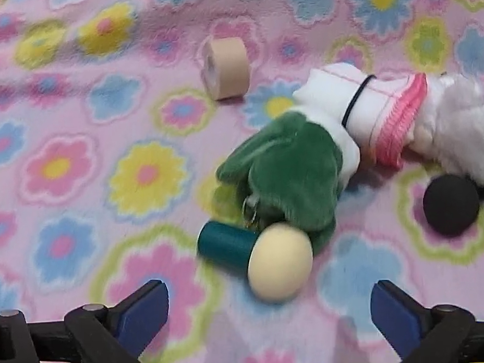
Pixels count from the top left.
<question>If this photo is mirrored horizontally, which side of the black foam ball will the green plush toy be on, right or left?
A) right
B) left</question>
<answer>A</answer>
<question>Which of the image's two halves, right or left, should you print if you want the black foam ball out of the print?
A) right
B) left</question>
<answer>B</answer>
